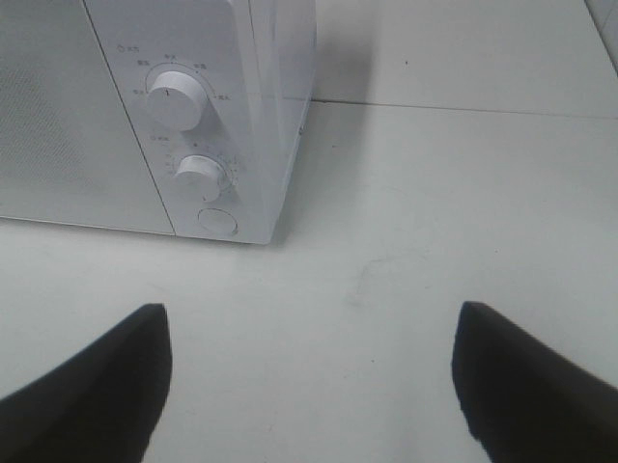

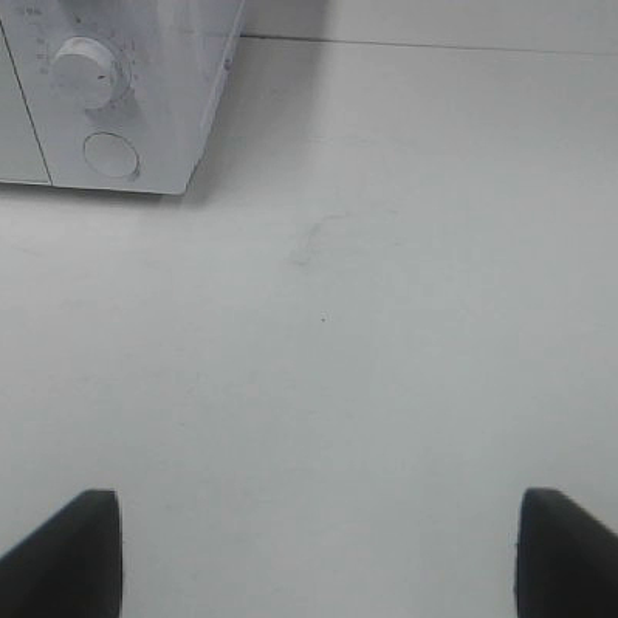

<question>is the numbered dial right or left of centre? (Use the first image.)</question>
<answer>Left</answer>
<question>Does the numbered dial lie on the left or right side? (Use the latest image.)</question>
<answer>Left</answer>
